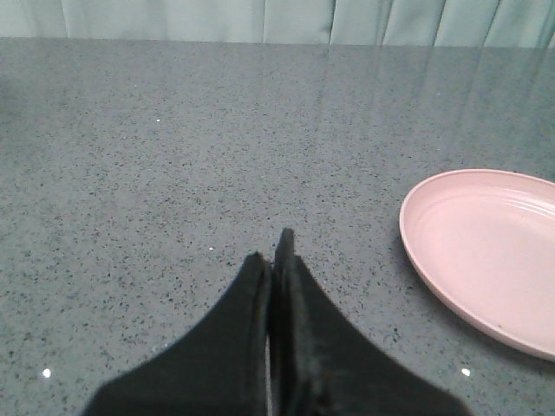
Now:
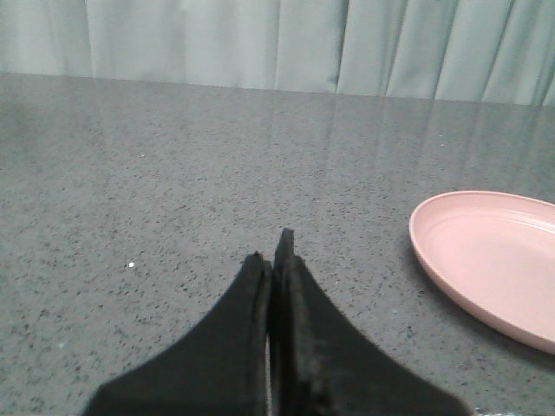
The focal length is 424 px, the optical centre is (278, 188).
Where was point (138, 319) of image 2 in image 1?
[123, 337]
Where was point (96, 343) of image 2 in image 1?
[82, 368]
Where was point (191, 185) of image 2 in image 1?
[175, 171]
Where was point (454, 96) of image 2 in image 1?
[455, 41]
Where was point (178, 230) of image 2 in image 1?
[162, 229]
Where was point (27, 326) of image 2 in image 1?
[11, 353]
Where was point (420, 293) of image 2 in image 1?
[408, 289]
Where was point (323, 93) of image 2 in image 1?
[314, 44]
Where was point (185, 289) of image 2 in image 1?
[170, 299]
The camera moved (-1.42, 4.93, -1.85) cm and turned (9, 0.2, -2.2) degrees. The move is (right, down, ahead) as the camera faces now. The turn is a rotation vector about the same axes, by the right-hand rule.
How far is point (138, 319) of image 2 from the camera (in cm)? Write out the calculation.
In image 1: (123, 337)
Lens distortion: small
Corrected for the turn = (123, 337) rotated by (-9, -0.2, 2.2) degrees = (103, 410)
Disparity in y = 410 - 319 = 91 px
Pixels from centre = 410 - 188 = 222 px
Depth = (focal length * move down - pixels from centre * move ahead) / disparity = (424 * 4.93 - 222 * (-1.85)) / 91 = (2090.32 - (-410.7)) / 91 = 2501.02 / 91 = 27.5 cm
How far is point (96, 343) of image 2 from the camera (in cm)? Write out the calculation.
In image 1: (82, 368)
Lens distortion: small
Corrected for the turn = (82, 368) rotated by (-9, -0.2, 2.2) degrees = (55, 445)
Disparity in y = 445 - 343 = 102 px
Pixels from centre = 445 - 188 = 257 px
Depth = (focal length * move down - pixels from centre * move ahead) / disparity = (424 * 4.93 - 257 * (-1.85)) / 102 = (2090.32 - (-475.45)) / 102 = 2565.77 / 102 = 25.2 cm
